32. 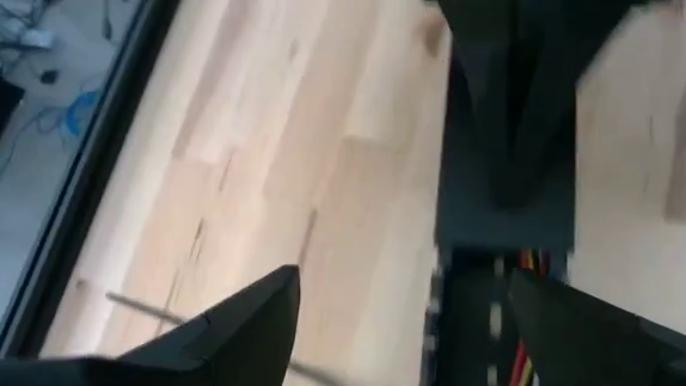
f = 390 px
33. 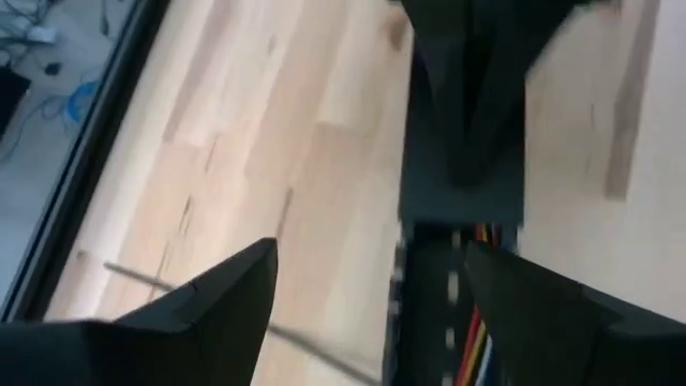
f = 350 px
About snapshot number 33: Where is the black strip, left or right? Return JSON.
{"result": "left"}

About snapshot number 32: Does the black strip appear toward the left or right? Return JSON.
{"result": "left"}

